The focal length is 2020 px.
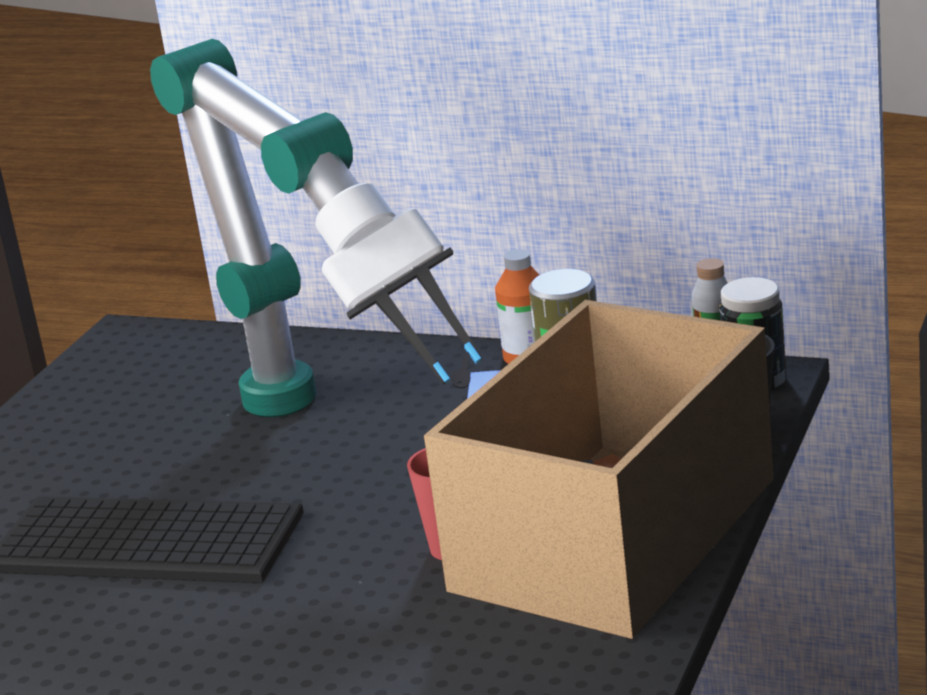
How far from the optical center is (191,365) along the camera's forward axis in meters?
2.422

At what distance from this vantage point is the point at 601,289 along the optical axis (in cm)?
263.5

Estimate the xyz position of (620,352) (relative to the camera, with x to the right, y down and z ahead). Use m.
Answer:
(0.160, 0.005, 2.050)

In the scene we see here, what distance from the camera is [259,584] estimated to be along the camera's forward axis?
196.4 cm

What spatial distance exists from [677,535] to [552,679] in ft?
0.624

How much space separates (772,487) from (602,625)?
11.66 inches

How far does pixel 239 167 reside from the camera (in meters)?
2.196

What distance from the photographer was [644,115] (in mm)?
2499

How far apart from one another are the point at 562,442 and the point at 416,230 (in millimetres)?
261

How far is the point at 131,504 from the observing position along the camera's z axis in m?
2.101

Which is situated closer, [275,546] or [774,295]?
[275,546]

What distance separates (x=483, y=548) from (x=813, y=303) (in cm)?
83.0

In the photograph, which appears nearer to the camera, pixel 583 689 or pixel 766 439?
pixel 583 689

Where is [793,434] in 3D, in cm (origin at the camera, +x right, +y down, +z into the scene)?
(34.5, 9.1, 210.5)

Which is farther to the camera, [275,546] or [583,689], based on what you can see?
[275,546]

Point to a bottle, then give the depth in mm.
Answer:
(515, 303), 2281 mm

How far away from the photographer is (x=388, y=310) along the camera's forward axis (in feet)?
6.568

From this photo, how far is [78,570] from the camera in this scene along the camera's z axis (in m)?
2.012
